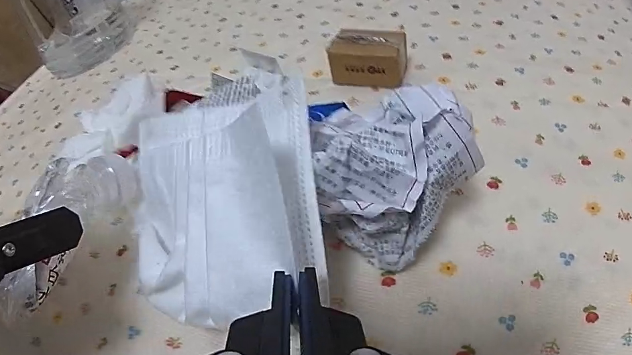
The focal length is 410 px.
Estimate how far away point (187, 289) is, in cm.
14.6
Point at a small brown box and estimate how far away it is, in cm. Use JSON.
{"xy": [368, 58], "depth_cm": 24.4}
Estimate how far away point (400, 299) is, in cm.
15.7
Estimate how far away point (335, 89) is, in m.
0.266
